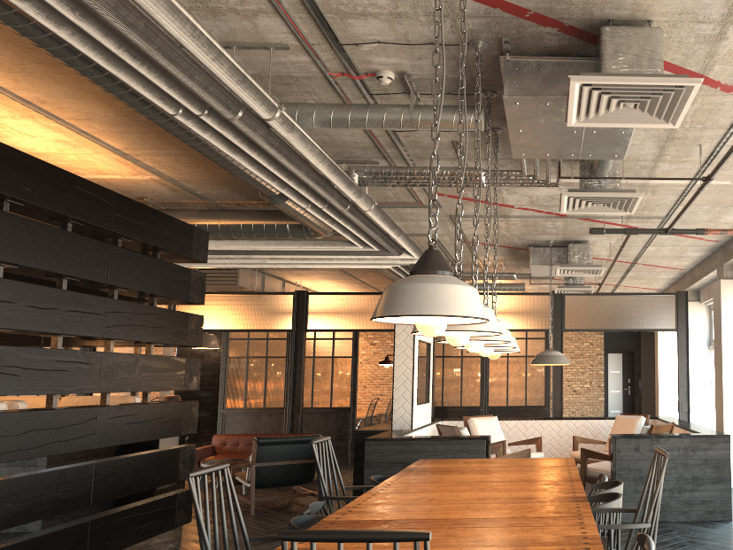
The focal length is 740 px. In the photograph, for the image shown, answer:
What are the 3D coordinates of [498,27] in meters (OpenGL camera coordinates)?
(0.64, 1.22, -3.64)

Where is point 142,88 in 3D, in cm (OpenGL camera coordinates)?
(-98, 86, -391)

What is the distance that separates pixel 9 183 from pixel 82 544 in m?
2.44

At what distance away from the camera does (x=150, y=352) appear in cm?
686

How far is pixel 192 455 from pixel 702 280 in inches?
286

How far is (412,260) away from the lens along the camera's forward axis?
8600mm

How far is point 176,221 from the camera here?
23.0 feet

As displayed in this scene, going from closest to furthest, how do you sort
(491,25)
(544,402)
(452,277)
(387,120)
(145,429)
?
(452,277) < (491,25) < (387,120) < (145,429) < (544,402)

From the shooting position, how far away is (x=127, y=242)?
21.6 feet

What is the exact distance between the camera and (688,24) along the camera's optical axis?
11.0 ft

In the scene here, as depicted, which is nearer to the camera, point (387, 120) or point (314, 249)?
point (387, 120)

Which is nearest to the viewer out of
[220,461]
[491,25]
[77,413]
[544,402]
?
[491,25]

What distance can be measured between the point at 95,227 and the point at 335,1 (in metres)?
3.07

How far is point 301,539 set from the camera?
70.9 inches

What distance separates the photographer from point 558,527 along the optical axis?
282cm

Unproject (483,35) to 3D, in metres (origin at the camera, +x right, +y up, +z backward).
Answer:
(0.58, 1.21, -3.75)

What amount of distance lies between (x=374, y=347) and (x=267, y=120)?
12738 millimetres

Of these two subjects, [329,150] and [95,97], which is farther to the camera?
[329,150]

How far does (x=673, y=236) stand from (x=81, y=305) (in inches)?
238

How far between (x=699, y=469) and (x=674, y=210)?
2617 mm

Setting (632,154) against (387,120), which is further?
(632,154)

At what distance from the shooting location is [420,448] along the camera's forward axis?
721 cm

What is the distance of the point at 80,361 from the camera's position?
5743mm
